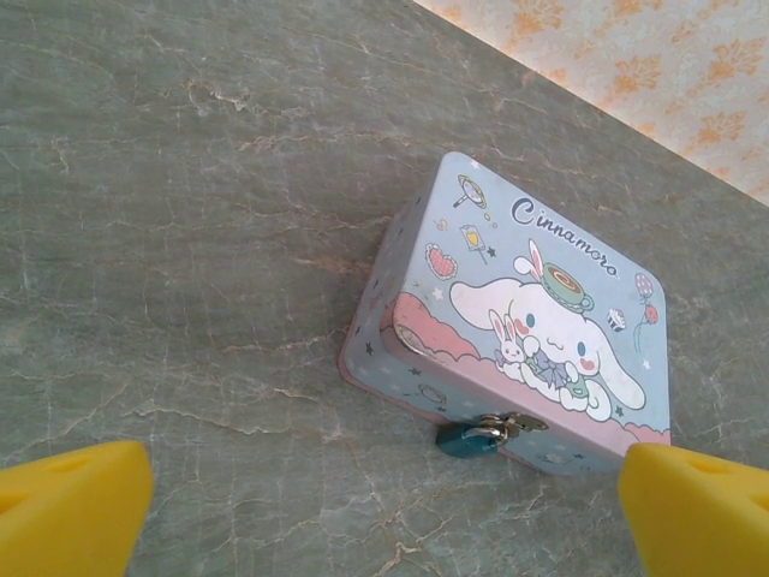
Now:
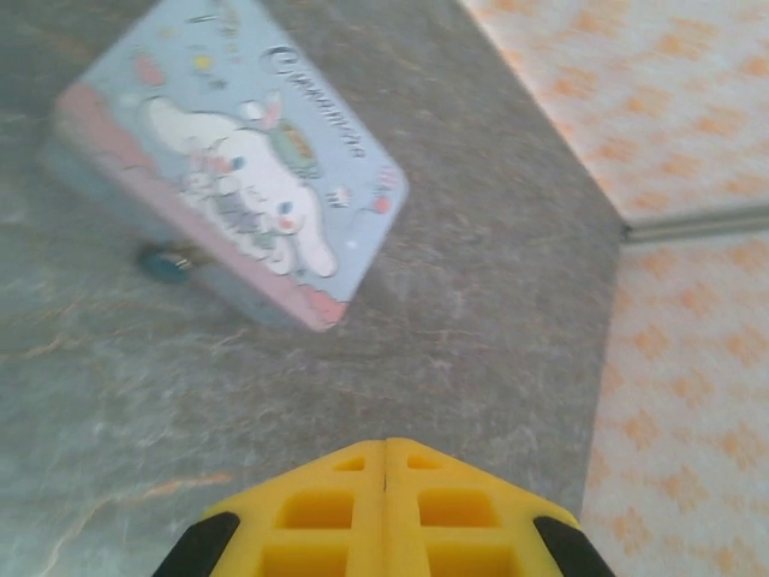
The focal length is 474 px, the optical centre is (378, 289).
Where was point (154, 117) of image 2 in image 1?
[459, 303]
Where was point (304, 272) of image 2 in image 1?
[621, 410]
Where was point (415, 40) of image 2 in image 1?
[566, 148]
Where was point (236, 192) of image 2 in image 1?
[539, 349]
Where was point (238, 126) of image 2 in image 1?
[518, 285]
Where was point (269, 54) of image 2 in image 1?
[513, 210]
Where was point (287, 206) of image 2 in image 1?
[581, 346]
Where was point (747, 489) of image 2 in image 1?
out of view
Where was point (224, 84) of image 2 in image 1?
[494, 251]
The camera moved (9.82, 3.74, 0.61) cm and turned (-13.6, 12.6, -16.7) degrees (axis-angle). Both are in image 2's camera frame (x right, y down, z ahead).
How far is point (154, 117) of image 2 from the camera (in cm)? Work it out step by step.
Same point in image 1: (459, 303)
Lens distortion: small
With the camera's turn undone = (459, 303) rotated by (13.6, -12.6, 16.7) degrees = (364, 199)
Disparity in x = 364 − 154 = 210 px
Pixels from centre = 364 − 378 = -14 px
Depth = (focal length × move right − pixels from centre × move ahead) ÷ disparity = (474 × 9.82 − (-14) × 0.61) ÷ 210 = (4654.68 − (-8.54)) ÷ 210 = 4663.22 ÷ 210 = 22.2 cm
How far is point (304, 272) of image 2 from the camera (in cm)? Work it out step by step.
Same point in image 1: (621, 410)
Lens distortion: small
With the camera's turn undone = (621, 410) rotated by (13.6, -12.6, 16.7) degrees = (471, 334)
Disparity in x = 471 − 304 = 167 px
Pixels from centre = 471 − 378 = 93 px
Depth = (focal length × move right − pixels from centre × move ahead) ÷ disparity = (474 × 9.82 − 93 × 0.61) ÷ 167 = (4654.68 − 56.73) ÷ 167 = 4597.95 ÷ 167 = 27.5 cm
